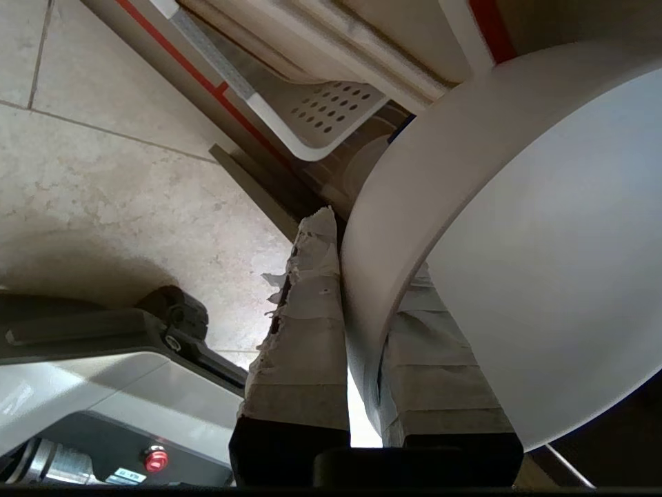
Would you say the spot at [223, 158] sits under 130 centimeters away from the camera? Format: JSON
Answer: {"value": true}
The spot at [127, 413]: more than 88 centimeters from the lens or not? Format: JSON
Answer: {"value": false}
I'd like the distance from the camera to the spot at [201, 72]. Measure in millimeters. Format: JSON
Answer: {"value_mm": 502}
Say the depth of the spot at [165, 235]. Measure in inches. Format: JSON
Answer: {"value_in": 26.4}
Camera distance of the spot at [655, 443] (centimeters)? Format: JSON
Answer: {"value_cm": 49.7}
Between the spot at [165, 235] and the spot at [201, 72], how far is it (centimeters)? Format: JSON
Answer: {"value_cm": 26.7}
